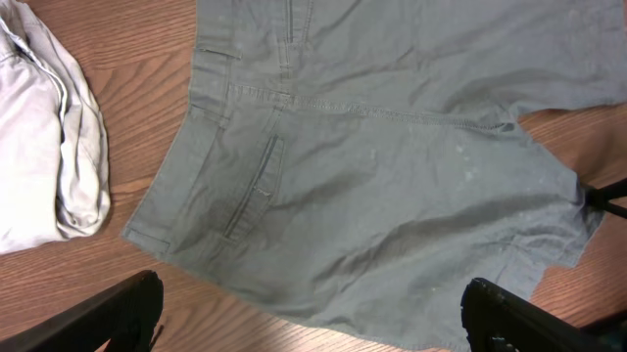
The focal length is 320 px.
In this image, the depth of pixel 46,155 is roughly 11.6 inches.
In camera coordinates, pixel 277,298 has a depth of 15.0 inches.
From where the picture was taken, pixel 581,27 is about 15.8 inches away.
A straight line from pixel 46,155 to pixel 184,253 would be 6.5 inches long.
